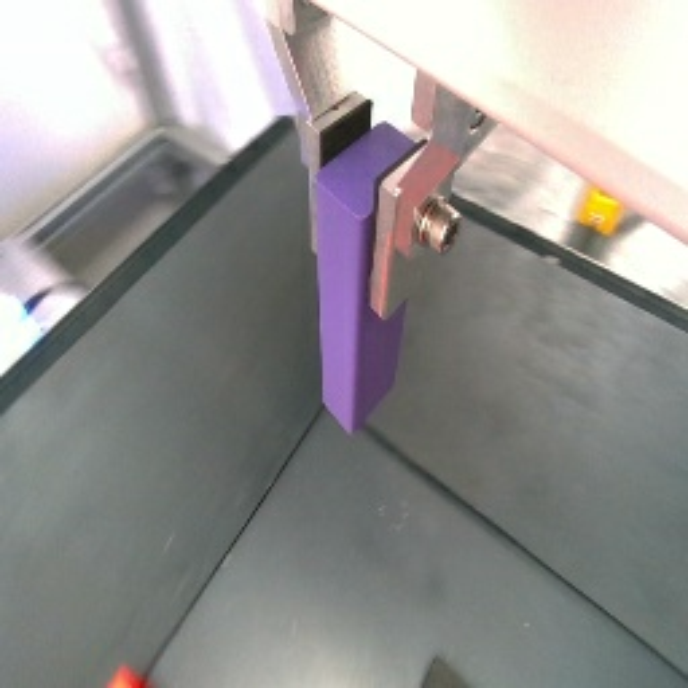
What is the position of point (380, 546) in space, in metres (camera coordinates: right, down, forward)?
(0.045, 0.154, 0.430)

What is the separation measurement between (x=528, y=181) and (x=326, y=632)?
419 millimetres

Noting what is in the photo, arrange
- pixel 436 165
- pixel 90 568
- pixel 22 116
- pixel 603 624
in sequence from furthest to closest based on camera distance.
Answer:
pixel 22 116 → pixel 603 624 → pixel 90 568 → pixel 436 165

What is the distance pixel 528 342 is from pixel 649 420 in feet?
0.360

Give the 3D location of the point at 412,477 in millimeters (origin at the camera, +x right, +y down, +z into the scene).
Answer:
(84, 107, 462)

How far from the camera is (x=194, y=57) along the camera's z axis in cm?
72.2

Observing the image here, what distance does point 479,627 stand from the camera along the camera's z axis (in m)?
0.391

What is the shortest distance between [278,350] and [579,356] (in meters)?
0.301

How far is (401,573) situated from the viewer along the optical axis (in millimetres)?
417

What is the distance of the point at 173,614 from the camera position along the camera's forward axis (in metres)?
0.397

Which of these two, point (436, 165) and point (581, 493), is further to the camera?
point (581, 493)

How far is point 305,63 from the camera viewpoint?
0.394ft

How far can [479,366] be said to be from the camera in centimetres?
42.8

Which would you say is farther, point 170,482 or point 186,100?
point 186,100

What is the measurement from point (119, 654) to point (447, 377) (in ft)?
1.200

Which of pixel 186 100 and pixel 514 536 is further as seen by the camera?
pixel 186 100

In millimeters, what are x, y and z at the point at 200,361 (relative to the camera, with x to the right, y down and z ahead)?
(-135, 11, 419)

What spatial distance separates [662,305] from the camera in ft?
1.199

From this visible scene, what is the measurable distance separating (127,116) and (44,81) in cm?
15.5

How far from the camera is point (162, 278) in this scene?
1.320 feet

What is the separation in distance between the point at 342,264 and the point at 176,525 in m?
0.337

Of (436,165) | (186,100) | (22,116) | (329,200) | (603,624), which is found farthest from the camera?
(186,100)

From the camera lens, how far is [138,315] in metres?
0.389
